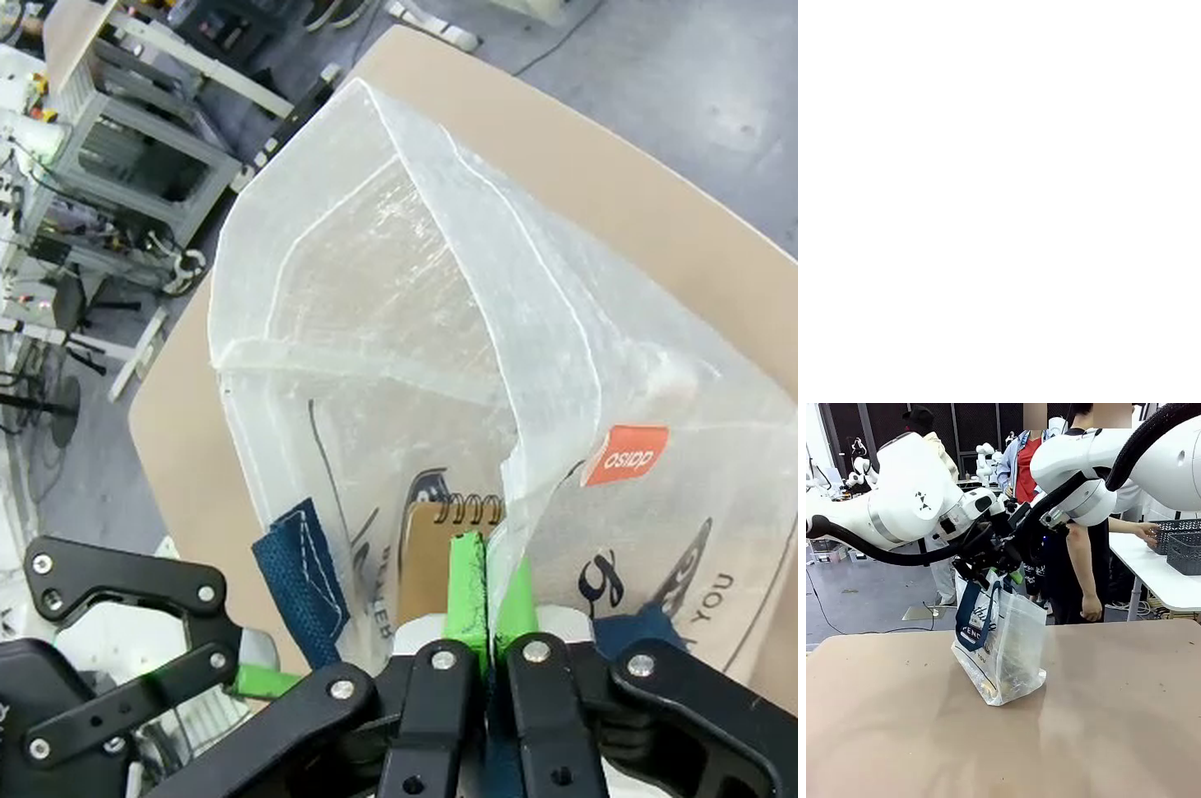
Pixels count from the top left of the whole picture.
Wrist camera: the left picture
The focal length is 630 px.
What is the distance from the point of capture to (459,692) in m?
0.094

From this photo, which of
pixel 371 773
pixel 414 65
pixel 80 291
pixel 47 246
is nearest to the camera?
pixel 371 773

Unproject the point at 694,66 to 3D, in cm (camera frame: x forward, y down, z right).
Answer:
(129.9, -83.1, 72.2)

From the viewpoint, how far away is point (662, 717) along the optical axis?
0.279ft

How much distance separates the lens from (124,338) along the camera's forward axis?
8.737ft

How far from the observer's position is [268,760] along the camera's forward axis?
81 millimetres

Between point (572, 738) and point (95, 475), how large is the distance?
3.007 metres

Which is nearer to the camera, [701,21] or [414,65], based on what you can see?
[414,65]

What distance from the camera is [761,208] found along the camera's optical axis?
1157 millimetres

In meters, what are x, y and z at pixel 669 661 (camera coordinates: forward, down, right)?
(0.092, 0.043, 0.045)

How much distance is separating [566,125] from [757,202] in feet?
3.160

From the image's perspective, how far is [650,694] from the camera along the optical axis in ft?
0.284

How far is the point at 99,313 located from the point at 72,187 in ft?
3.353

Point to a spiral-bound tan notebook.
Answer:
(440, 544)

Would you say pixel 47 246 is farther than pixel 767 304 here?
Yes

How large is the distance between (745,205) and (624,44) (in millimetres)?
602

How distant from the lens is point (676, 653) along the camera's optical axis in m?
0.093

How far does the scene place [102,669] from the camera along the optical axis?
0.735 m
